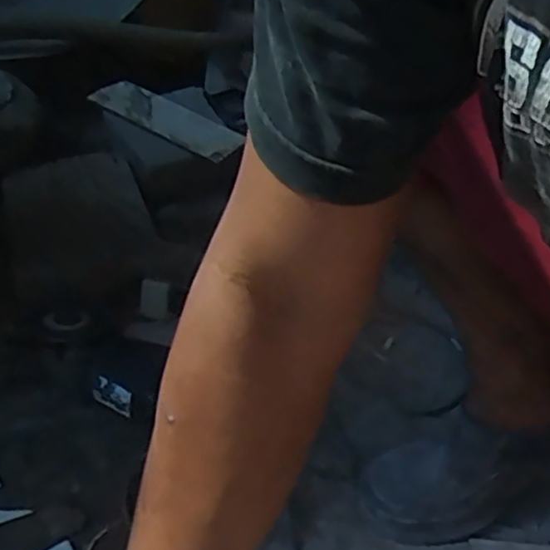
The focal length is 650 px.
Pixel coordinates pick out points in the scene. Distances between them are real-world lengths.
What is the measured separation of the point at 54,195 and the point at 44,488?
1.482 feet

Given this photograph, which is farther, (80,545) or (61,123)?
(61,123)

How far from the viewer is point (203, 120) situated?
3.818 feet

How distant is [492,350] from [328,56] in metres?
0.420

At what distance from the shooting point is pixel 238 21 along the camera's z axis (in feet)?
4.532

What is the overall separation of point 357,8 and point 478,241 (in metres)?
0.313

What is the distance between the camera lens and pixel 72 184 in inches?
40.77

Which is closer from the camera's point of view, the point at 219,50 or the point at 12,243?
the point at 12,243

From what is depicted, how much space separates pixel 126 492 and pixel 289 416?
398 mm

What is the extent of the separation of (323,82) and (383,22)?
33mm

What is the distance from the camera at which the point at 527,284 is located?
1.736 feet

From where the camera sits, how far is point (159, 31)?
1397 mm

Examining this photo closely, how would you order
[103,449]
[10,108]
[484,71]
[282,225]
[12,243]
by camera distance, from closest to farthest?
1. [484,71]
2. [282,225]
3. [103,449]
4. [12,243]
5. [10,108]

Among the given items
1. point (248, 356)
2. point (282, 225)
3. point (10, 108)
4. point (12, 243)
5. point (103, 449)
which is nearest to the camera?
point (282, 225)

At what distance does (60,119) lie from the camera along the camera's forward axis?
136.4 cm

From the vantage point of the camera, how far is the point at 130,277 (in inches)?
35.76

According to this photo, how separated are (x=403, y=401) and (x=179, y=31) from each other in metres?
1.001

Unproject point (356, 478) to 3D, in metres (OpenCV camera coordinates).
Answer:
(0.083, 0.208, 0.670)

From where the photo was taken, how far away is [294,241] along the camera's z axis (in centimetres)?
29.5

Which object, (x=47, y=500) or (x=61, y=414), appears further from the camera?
(x=61, y=414)

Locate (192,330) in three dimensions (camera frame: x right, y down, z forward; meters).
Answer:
(-0.043, 0.028, 0.340)

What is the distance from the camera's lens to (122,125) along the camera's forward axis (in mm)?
1164

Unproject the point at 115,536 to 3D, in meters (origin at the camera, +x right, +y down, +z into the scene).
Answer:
(-0.158, 0.258, 0.655)
